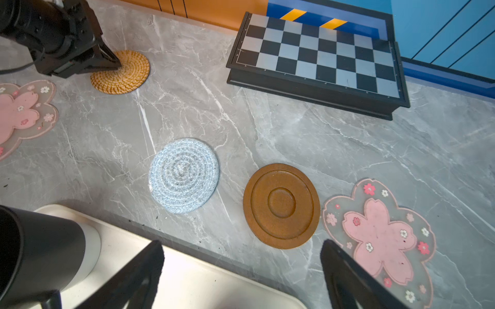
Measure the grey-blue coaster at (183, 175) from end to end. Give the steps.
True size ≈ 10.7 cm
Opposite edges: (160, 150), (209, 199)
Size in pixels = √((209 − 160)² + (199 − 150)²) = 69 px
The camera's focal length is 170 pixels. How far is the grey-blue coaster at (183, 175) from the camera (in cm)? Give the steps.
Distance = focal length × true size ÷ size in pixels = 170 × 10.7 ÷ 69 = 26.4 cm
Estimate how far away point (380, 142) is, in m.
0.302
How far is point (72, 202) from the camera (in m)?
0.245
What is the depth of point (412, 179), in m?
0.277
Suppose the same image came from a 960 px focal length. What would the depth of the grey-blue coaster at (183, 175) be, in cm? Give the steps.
Distance = focal length × true size ÷ size in pixels = 960 × 10.7 ÷ 69 = 148.9 cm
